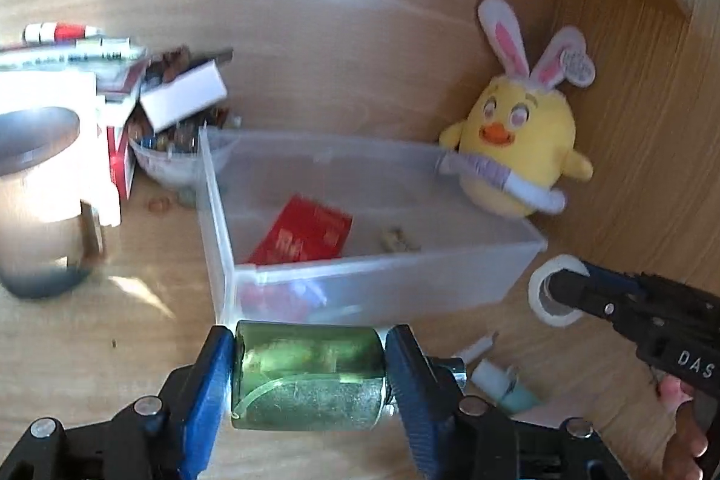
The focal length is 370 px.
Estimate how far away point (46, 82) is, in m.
0.183
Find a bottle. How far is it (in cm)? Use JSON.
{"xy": [297, 378], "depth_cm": 10.2}
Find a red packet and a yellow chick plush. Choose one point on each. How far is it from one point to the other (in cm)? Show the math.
Red packet: at (310, 230), depth ~ 29.2 cm
Yellow chick plush: at (518, 129), depth ~ 35.9 cm
Difference in the image plane ~ 26.1 cm
Depth difference = 35.9 - 29.2 = 6.7 cm
Straight-line distance = sqrt(difference in the image plane**2 + depth difference**2) = sqrt(26.1**2 + 6.7**2) = 26.9 cm
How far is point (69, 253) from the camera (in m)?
0.202
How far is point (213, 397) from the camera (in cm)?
8.5
